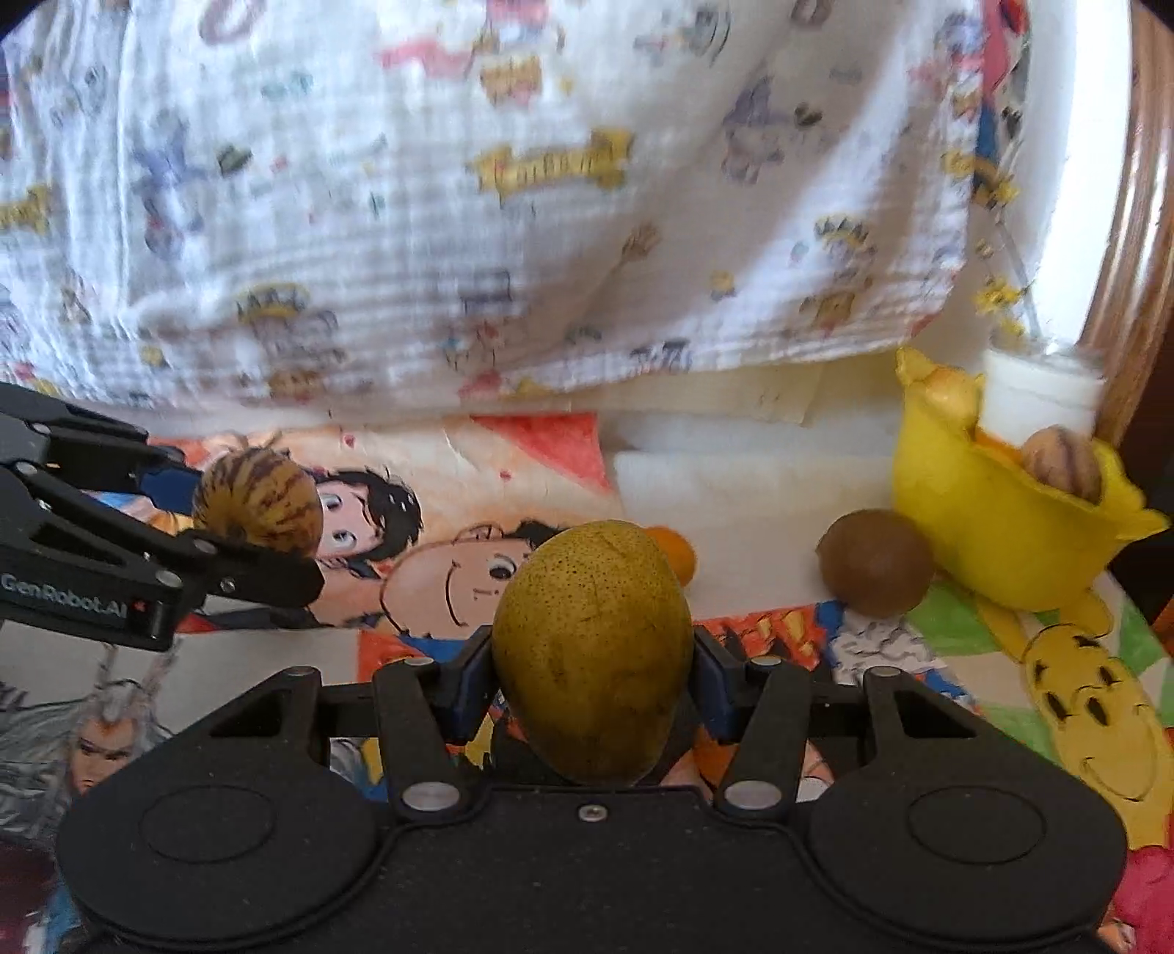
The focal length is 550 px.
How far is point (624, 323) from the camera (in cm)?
28.2
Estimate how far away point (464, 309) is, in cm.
24.0
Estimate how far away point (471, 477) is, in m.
0.30
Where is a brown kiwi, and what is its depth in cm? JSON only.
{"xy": [874, 561], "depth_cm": 24.0}
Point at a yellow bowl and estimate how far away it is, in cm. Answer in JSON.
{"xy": [984, 529], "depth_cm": 24.1}
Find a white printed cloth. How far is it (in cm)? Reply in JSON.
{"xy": [478, 205], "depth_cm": 20.7}
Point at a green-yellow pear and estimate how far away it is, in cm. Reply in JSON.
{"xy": [591, 646], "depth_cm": 10.7}
